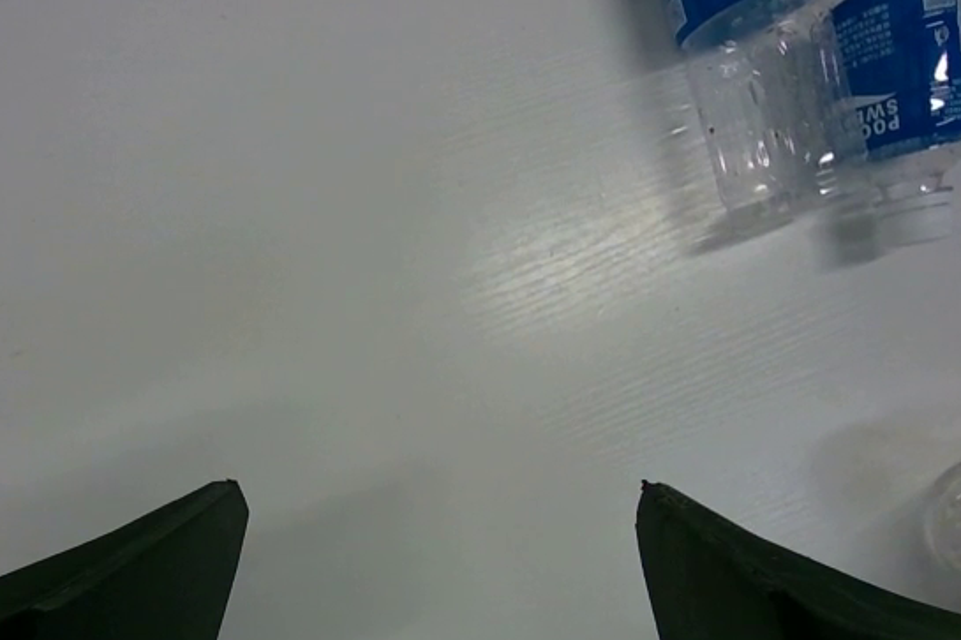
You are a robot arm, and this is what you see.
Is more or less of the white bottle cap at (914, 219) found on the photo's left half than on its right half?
Less
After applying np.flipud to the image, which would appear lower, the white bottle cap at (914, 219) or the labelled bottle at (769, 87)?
The labelled bottle
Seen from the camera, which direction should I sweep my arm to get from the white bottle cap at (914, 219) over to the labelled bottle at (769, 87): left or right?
Left
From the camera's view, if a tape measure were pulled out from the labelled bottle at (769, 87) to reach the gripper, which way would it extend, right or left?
Left
